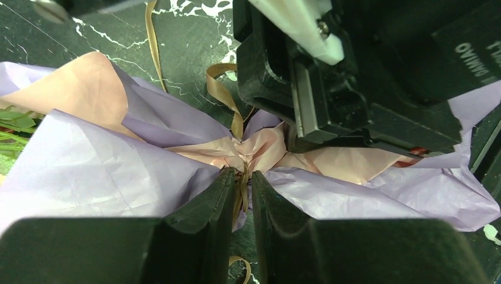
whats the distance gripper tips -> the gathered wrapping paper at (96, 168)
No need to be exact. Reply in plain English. About 3 inches straight-line.
